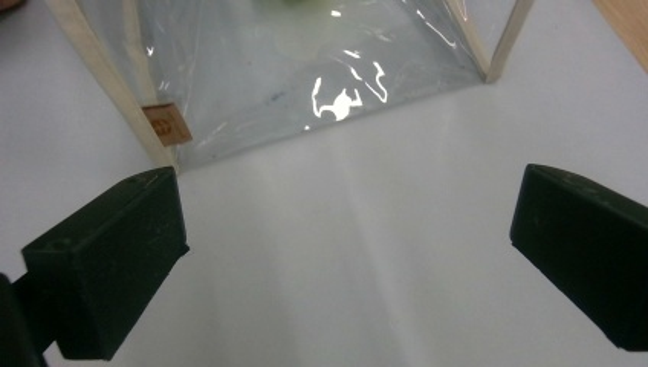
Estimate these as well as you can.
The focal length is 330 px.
Which one's nearer, the point at 636,146 or the small brown label at 165,124?
The small brown label at 165,124
how far away is the point at 214,291 from the camera in this shot
Roughly 206 mm
Say which is nearer to the lens: the point at 179,298 or the point at 447,104.
The point at 179,298
I want the one farther from the camera, the point at 275,331 or the point at 630,150.
The point at 630,150
